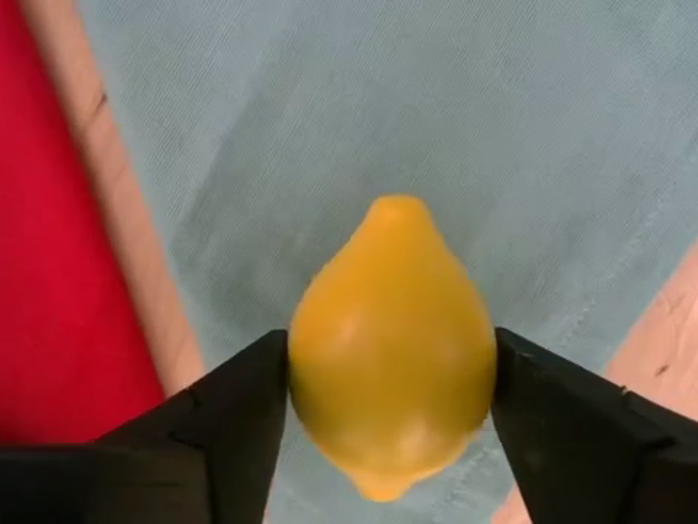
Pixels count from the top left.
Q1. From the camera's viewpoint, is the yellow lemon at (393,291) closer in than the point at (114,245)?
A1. Yes

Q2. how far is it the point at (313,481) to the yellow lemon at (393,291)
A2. ~6.9 cm

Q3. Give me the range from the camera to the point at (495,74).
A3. ~10.8 cm

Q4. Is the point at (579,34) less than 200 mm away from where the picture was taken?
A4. Yes

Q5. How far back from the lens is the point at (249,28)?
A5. ~10.5 cm

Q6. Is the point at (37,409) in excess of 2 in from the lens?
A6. Yes

